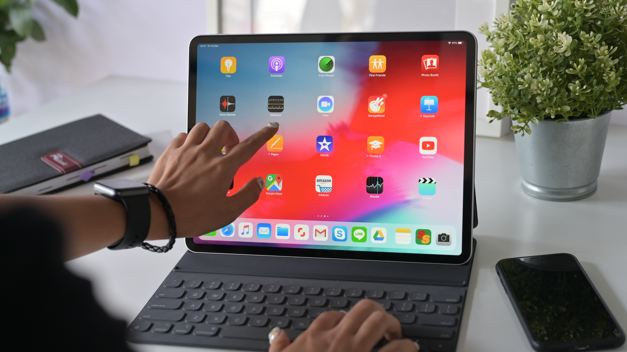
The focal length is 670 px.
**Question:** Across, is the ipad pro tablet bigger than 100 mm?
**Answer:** yes

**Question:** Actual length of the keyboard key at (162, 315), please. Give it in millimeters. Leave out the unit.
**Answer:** 41

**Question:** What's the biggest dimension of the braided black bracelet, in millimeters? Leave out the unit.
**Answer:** 54

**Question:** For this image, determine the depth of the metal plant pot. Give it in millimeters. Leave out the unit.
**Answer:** 735

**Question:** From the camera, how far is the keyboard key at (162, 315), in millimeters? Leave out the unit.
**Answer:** 601

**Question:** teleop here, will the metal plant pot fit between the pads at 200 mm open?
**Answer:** yes

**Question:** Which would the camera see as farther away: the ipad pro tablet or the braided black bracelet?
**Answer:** ipad pro tablet

